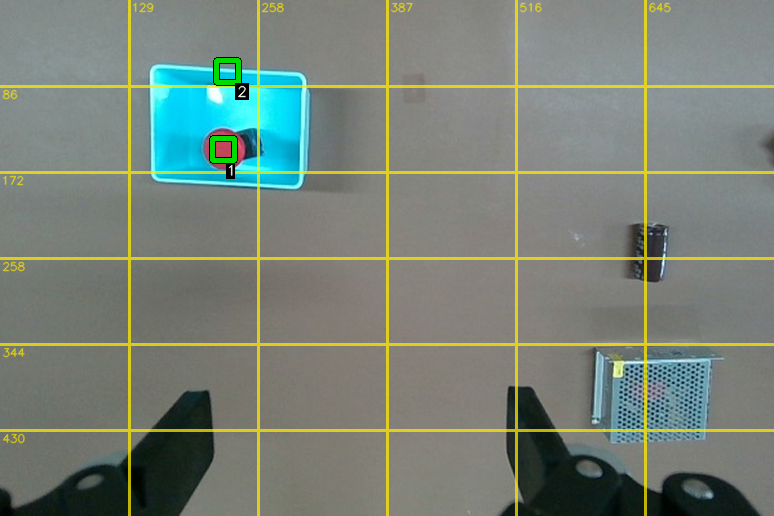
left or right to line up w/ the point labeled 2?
Left for the point labeled 2.

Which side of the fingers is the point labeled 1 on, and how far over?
My estimate is 150 millimetres left.

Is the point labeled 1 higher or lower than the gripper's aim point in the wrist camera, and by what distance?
It's 93 millimetres up.

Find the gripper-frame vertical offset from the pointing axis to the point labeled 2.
Estimate: 165 millimetres up.

